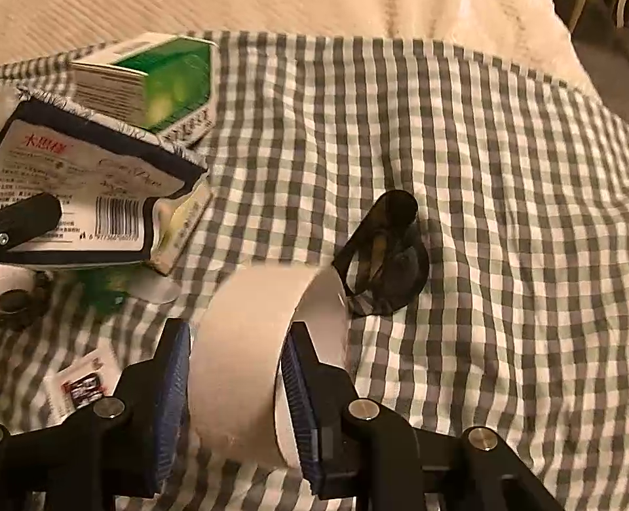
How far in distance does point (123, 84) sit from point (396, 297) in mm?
223

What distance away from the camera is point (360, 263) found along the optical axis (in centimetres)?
26.6

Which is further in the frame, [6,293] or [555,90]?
[555,90]

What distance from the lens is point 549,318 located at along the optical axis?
234mm

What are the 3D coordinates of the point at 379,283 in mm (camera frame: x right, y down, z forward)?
(42, 18, 258)

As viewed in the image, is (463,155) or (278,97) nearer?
(463,155)

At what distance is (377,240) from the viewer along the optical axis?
0.26 m

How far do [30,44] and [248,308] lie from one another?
0.52 meters

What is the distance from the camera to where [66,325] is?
25.4cm

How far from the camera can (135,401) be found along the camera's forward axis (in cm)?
7.7

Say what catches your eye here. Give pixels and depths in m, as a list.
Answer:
- white tape roll (268, 365): 0.114 m
- cloth (497, 181): 0.272 m

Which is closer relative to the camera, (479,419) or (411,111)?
(479,419)

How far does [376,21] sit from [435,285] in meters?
0.27

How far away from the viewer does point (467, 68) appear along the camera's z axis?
0.973ft

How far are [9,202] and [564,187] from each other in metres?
0.36

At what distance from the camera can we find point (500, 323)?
0.766 ft

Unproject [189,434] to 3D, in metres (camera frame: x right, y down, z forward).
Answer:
(-0.070, 0.108, 0.217)

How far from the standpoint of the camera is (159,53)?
0.24 metres
